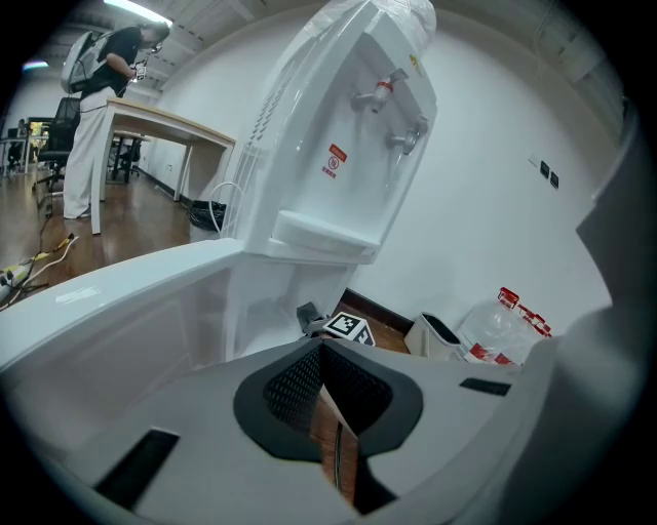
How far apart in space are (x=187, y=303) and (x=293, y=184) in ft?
0.63

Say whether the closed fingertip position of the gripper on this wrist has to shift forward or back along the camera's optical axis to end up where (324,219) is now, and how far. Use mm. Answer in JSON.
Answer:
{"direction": "forward", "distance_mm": 121}

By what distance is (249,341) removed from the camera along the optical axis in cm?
39.1

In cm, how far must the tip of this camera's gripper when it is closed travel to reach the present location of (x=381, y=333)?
76.9

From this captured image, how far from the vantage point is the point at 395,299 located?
0.79 metres

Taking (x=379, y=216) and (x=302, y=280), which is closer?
(x=379, y=216)

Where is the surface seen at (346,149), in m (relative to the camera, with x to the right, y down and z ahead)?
(0.029, -0.163, 0.196)

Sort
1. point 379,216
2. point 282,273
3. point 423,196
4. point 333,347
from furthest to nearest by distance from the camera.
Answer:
point 423,196 → point 282,273 → point 379,216 → point 333,347

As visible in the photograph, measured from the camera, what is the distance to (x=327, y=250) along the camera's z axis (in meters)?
0.23

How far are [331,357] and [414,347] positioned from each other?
0.82 m

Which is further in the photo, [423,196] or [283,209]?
[423,196]

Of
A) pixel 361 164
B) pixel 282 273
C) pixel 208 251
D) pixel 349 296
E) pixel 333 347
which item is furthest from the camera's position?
pixel 349 296

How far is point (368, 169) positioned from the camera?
236 mm

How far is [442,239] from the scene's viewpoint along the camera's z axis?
26.08 inches

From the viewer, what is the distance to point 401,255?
0.74m

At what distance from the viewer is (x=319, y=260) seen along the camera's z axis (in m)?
0.24

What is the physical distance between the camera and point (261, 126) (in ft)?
0.66

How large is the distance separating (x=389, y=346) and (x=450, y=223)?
2.259 feet

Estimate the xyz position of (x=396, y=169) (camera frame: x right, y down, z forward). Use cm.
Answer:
(14.0, -18.2, 26.8)

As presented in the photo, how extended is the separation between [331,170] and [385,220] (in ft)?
0.53

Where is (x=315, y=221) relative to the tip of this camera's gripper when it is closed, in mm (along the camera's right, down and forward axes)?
(-22, -101, 77)

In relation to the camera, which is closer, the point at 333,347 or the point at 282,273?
the point at 333,347

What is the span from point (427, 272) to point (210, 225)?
3.431 ft

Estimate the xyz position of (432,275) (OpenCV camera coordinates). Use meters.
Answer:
(0.545, 0.077, 0.703)

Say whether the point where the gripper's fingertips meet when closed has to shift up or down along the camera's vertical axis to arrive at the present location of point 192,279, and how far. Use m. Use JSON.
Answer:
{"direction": "up", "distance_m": 0.037}

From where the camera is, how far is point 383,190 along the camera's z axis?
0.28 m

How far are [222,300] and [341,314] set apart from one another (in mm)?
238
